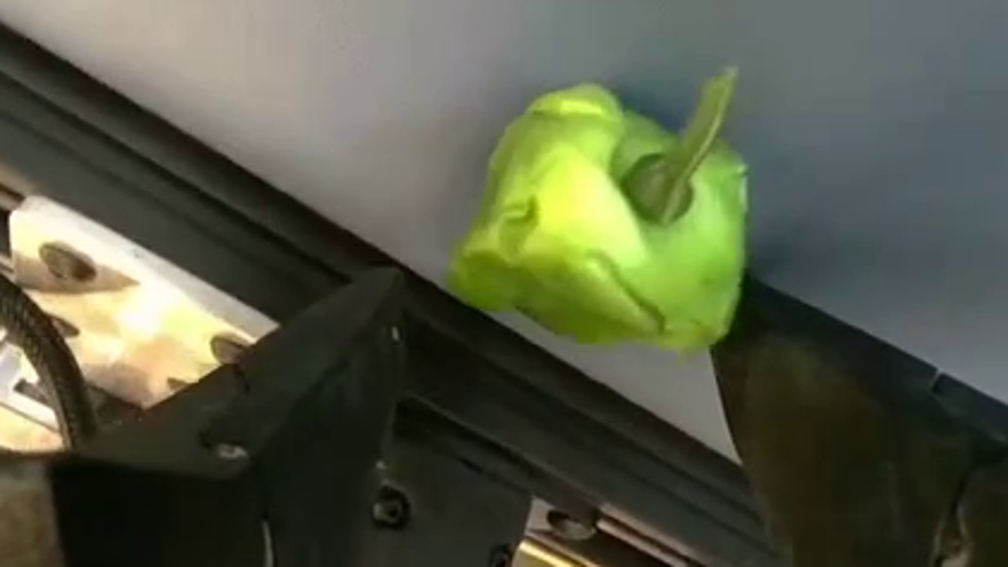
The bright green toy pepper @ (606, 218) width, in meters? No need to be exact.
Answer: Around 0.03 meters across.
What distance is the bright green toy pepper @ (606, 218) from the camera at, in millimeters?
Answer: It's about 83 millimeters away.
